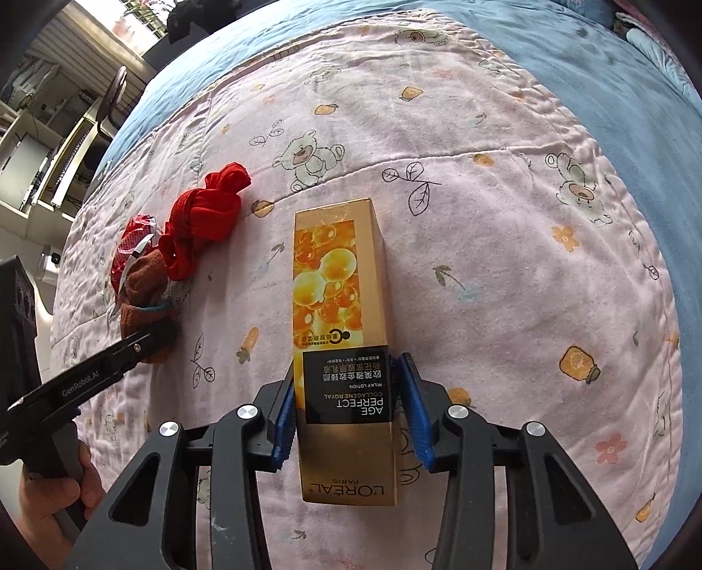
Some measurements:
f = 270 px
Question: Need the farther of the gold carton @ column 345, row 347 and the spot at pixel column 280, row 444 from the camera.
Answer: the gold carton @ column 345, row 347

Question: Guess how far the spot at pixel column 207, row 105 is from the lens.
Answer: 28 centimetres

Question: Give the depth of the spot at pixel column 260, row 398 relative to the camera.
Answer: 9 centimetres

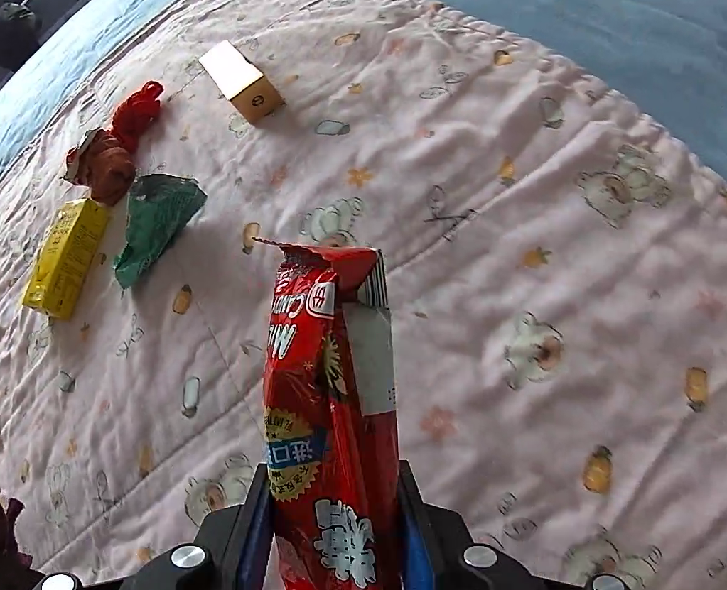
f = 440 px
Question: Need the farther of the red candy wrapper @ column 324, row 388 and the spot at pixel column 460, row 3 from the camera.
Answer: the spot at pixel column 460, row 3

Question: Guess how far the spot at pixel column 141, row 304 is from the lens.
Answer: 32 centimetres

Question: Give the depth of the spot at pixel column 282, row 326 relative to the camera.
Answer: 10 centimetres

